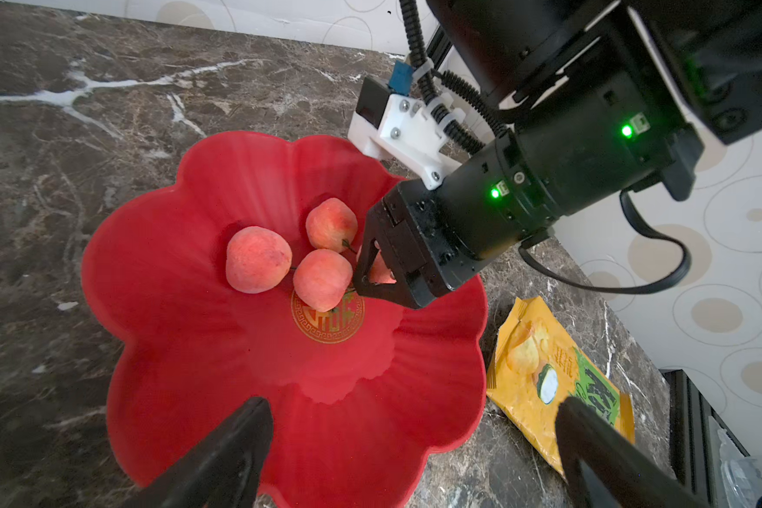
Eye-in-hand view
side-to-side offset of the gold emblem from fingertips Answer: 67mm to the left
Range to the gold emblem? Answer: roughly 229mm
